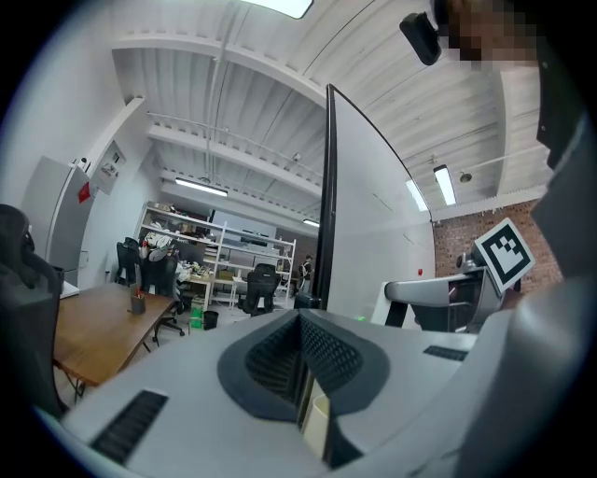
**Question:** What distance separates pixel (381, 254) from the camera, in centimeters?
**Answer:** 31.3 centimeters

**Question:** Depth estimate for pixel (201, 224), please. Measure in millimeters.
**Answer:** 3590 millimeters

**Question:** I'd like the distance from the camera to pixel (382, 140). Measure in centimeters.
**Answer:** 51.9 centimeters

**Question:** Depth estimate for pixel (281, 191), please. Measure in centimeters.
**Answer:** 408.9 centimeters

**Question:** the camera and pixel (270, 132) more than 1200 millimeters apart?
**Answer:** yes

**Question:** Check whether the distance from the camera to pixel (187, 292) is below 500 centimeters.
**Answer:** yes

